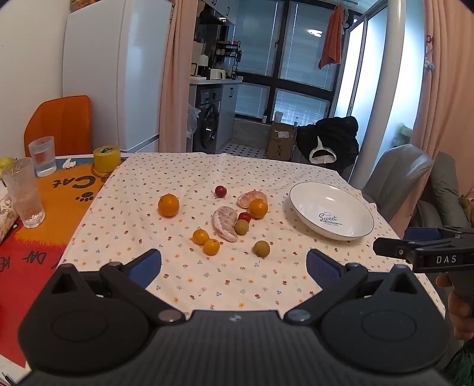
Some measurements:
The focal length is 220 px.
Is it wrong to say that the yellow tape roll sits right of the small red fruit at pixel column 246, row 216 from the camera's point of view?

yes

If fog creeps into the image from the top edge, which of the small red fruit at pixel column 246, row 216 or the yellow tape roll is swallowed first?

the yellow tape roll

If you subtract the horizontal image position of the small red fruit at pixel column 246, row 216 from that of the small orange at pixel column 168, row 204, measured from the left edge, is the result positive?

no

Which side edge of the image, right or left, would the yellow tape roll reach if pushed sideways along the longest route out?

right

